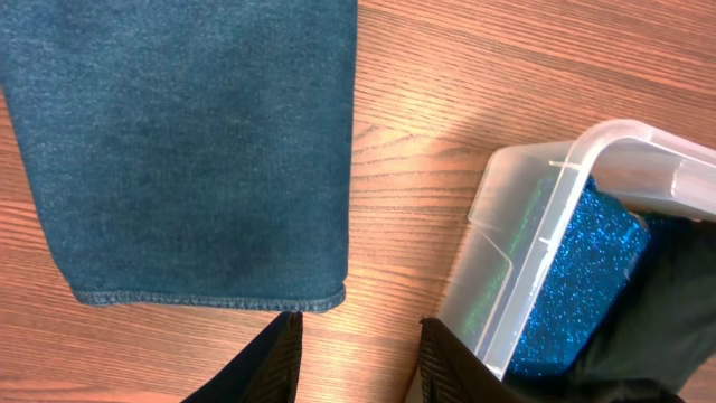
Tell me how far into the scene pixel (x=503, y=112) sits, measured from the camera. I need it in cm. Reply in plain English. In this image, the depth of pixel (x=503, y=112) is roughly 31.5cm.
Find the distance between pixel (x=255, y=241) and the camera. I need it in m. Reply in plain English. The depth of pixel (x=255, y=241) is 0.262m.
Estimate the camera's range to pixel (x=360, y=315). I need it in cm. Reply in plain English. In this image, the depth of pixel (x=360, y=315) is roughly 34.0cm.
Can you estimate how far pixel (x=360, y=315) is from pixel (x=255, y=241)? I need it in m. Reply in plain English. Pixel (x=255, y=241) and pixel (x=360, y=315) are 0.134m apart.
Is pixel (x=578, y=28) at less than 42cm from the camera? yes
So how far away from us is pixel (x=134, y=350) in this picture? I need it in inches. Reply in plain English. The camera sees pixel (x=134, y=350) at a depth of 12.8in.
